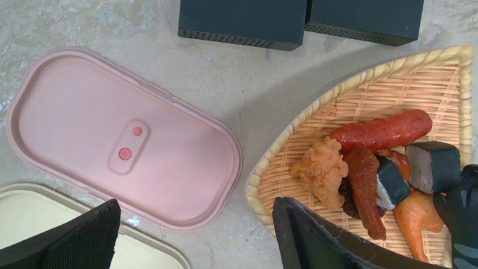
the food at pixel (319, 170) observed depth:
223 mm.
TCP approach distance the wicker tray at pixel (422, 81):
135 mm.
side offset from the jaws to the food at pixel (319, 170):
Right by 83 mm.
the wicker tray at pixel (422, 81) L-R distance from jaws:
Right by 185 mm.
